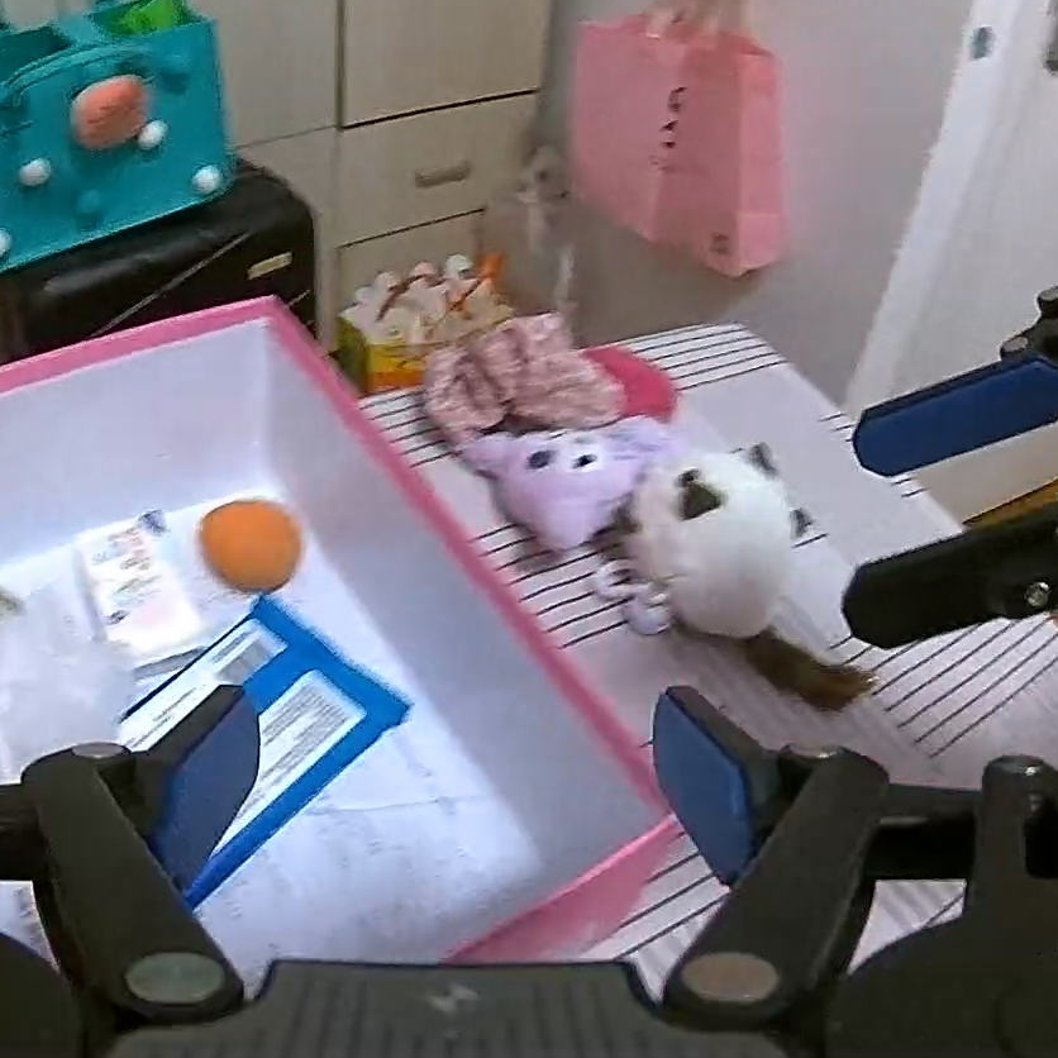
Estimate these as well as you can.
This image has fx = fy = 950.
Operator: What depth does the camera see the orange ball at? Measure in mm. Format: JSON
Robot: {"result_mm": 401}
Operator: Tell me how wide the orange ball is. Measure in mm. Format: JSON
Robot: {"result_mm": 46}
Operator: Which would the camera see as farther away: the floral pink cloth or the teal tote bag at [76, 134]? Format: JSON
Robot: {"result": "teal tote bag"}
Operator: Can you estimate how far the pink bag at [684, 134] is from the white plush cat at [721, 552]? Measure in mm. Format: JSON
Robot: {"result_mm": 773}
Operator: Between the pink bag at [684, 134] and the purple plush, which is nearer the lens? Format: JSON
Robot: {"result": "purple plush"}
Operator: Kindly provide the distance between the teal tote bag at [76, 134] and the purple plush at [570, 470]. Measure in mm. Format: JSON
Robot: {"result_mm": 595}
